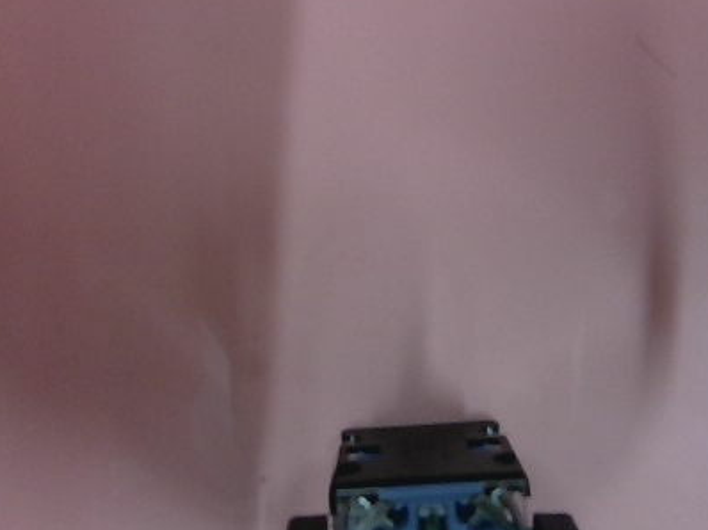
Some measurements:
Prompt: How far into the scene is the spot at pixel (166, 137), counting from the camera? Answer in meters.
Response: Depth: 0.16 meters.

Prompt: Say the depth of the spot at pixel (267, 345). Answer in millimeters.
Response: I'd say 163 millimeters.

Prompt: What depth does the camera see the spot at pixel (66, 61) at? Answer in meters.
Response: It's about 0.15 meters away.

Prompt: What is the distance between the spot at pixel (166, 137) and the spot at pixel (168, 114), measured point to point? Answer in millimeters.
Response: The distance is about 4 millimeters.

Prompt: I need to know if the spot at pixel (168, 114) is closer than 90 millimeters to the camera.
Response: Nope

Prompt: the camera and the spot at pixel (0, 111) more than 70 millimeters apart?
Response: Yep

